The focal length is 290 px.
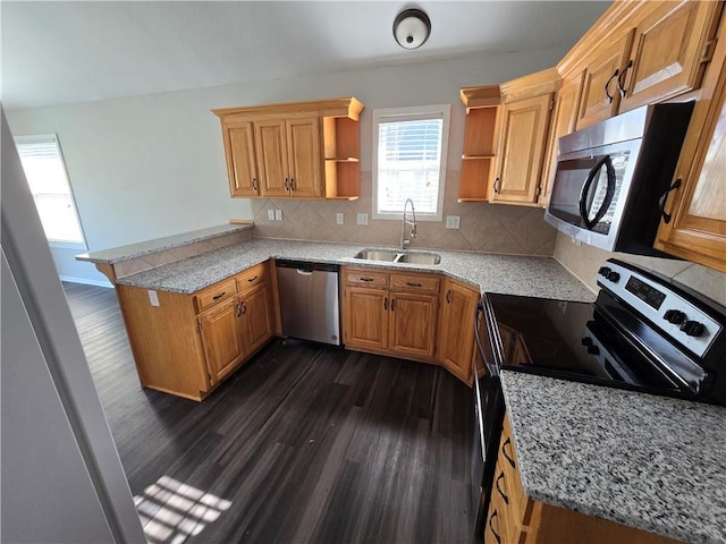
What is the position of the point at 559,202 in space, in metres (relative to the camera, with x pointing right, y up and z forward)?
(1.02, 0.36, 1.53)

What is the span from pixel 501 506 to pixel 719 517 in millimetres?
591

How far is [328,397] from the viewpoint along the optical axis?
87.6 inches

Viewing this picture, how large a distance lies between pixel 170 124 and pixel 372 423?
389cm

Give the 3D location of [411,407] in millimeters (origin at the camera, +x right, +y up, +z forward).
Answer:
(349, -982, 2131)

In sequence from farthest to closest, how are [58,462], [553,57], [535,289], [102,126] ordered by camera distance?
[102,126]
[553,57]
[535,289]
[58,462]

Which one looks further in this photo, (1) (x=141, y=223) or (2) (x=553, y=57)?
(1) (x=141, y=223)

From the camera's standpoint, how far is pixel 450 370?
243 centimetres

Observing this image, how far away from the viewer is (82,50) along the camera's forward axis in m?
2.87

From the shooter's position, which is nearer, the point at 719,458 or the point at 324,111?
the point at 719,458

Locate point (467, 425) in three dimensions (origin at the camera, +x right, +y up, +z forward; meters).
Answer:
(0.70, -1.03, 1.97)

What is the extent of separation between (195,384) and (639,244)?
2597mm

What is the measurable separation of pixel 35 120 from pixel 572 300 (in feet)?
21.5

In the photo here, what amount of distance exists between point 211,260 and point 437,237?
209 cm

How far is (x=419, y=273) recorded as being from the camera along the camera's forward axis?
236cm

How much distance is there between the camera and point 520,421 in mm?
852

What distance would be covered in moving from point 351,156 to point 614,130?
7.29 feet

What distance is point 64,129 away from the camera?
3.93 metres

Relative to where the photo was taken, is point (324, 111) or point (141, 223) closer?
point (324, 111)

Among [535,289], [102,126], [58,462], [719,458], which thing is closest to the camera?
[58,462]

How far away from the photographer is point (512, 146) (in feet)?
7.01

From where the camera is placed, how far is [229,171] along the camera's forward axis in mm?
2922

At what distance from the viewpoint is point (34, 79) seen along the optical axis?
3.39 metres
